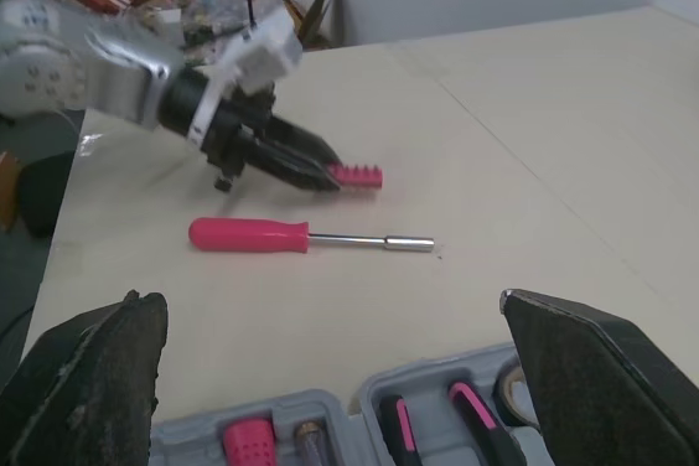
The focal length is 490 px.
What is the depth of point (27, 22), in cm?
29.3
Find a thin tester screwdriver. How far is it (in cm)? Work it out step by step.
Location: (210, 233)
Edge pixels: (188, 233), (434, 243)
Apparent size = √((434 − 188)² + (243 − 233)²) = 246 px
Real size ≈ 17.6 cm
Distance from the camera = focal length × real size ÷ apparent size = 490 × 17.6 ÷ 246 = 35.1 cm
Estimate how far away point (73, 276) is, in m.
0.343
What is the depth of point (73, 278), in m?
0.342
